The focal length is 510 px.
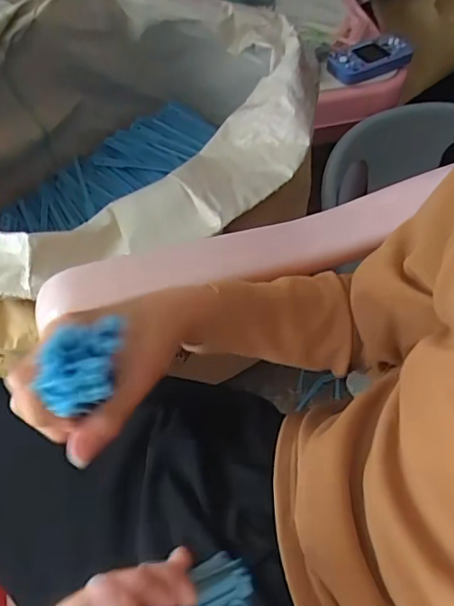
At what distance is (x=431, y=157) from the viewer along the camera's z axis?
0.870 meters

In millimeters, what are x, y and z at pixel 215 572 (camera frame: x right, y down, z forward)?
(-6, 153, 285)

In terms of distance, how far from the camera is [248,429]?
40.0cm

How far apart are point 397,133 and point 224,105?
1.047ft

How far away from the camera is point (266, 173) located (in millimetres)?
480

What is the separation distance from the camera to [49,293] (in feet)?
1.294

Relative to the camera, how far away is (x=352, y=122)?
0.839 m

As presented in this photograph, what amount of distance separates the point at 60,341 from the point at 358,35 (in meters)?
0.854

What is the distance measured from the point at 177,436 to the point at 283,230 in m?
0.186

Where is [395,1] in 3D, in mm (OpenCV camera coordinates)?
(352, -629, 1071)

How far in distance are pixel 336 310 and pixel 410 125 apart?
0.586m

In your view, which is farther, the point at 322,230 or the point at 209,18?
the point at 209,18

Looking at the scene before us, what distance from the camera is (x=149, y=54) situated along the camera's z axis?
59.3 cm

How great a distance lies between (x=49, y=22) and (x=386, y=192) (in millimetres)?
387

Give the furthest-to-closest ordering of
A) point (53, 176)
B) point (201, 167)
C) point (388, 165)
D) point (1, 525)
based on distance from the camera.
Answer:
1. point (388, 165)
2. point (53, 176)
3. point (201, 167)
4. point (1, 525)

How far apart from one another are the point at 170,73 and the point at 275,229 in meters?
0.331

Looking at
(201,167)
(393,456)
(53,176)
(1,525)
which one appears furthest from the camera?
(53,176)

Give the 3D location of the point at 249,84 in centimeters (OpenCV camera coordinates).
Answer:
(2.7, -27.0, 62.9)

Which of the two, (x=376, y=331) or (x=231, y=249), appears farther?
(x=231, y=249)

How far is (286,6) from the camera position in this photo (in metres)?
0.924

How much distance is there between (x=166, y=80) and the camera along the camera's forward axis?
64.8 cm

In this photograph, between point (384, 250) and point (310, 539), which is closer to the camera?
point (310, 539)

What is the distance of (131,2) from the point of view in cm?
52.9
